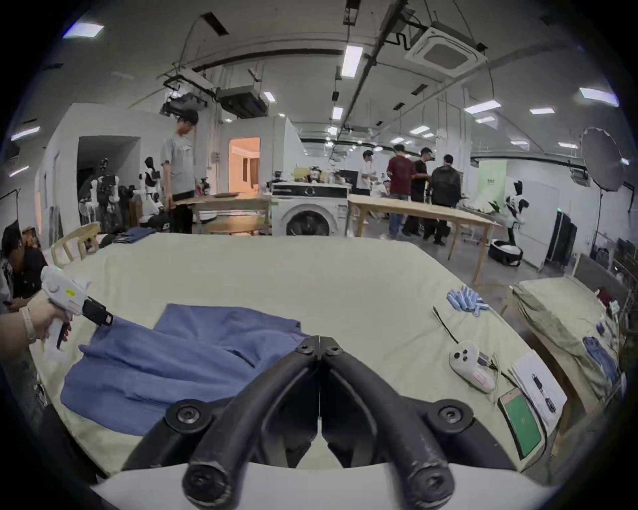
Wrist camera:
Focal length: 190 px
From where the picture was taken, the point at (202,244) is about 0.863 m away.
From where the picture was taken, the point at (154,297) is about 0.411 m away.
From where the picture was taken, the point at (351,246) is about 0.935 m away.
